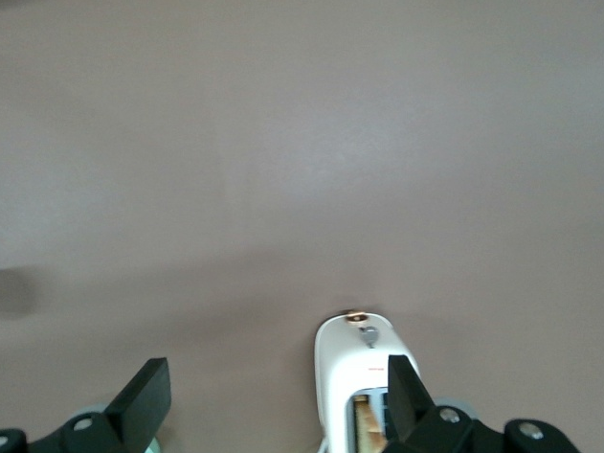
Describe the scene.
A plain, smooth greyish surface fills most of the view, with soft shadows and faint glare. Near the bottom is a white object with rounded corners and a dark opening showing something tan inside. Black gripper fingers with metal screws reach in from the bottom edge.

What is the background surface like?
Plain, smooth and greyish.

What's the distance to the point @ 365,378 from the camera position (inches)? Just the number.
19.7

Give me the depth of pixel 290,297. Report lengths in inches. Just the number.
25.5

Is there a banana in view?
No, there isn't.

